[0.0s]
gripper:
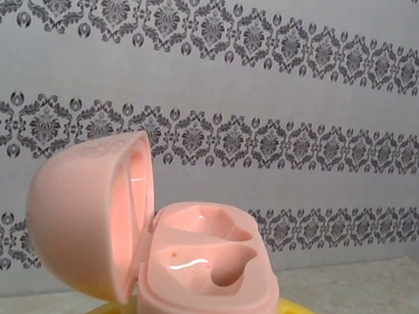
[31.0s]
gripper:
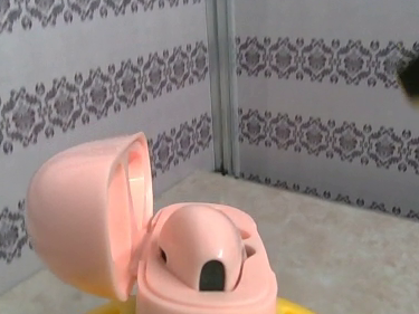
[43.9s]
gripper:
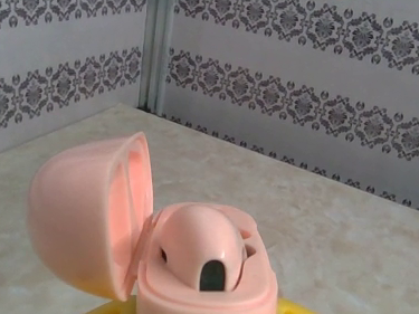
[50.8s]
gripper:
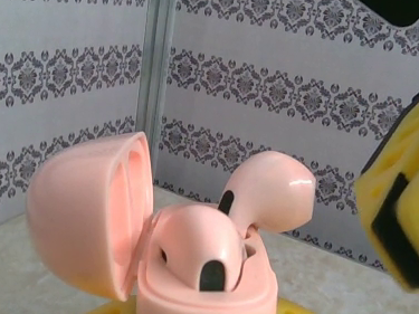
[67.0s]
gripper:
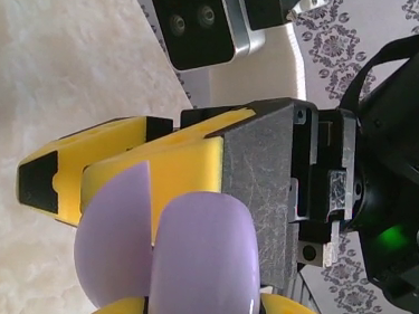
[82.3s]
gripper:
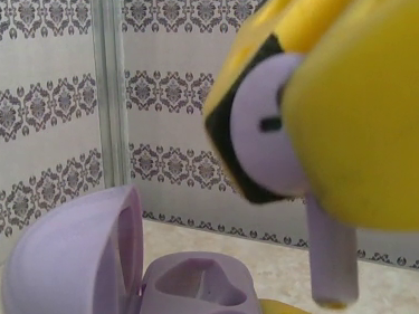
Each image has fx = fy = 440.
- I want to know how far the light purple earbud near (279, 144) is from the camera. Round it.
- roughly 2 inches
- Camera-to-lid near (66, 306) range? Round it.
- roughly 2 inches
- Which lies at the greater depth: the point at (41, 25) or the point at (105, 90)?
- the point at (105, 90)
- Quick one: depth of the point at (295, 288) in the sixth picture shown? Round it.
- roughly 22 inches
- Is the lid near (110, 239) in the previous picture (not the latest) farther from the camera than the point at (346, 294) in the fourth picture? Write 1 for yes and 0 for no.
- 0
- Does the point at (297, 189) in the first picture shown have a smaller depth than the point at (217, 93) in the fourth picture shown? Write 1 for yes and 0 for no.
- 1
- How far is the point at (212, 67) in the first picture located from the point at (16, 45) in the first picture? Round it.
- roughly 9 inches
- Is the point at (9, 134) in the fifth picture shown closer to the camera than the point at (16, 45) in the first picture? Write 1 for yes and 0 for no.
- 1
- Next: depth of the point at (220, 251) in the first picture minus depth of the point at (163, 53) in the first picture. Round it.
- roughly -17 inches
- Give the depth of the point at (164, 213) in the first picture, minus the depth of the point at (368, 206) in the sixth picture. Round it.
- 2 inches
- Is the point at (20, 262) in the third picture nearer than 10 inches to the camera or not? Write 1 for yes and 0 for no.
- 0
